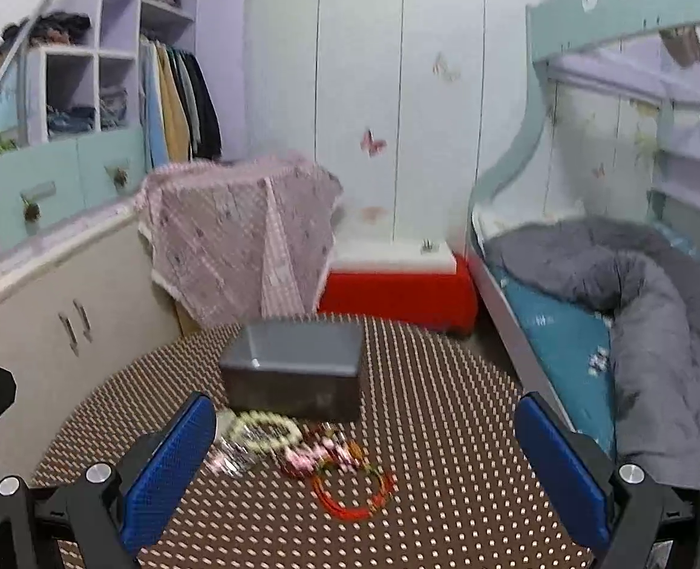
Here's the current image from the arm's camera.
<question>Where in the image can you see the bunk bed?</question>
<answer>(564, 351)</answer>
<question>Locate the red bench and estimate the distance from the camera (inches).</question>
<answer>(395, 289), 62.9 inches</answer>
